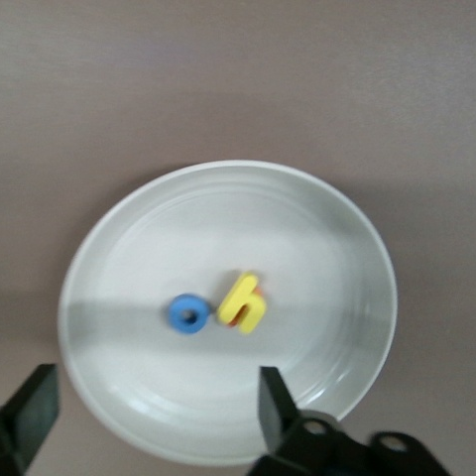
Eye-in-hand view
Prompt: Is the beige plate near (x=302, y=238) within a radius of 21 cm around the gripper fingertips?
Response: Yep

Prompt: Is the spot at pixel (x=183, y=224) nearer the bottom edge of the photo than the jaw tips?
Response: Nope

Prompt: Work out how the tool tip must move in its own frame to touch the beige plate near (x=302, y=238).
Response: Right by 8.2 cm, then up by 5.2 cm, then forward by 7.6 cm

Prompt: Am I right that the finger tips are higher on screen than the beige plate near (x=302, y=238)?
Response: Nope

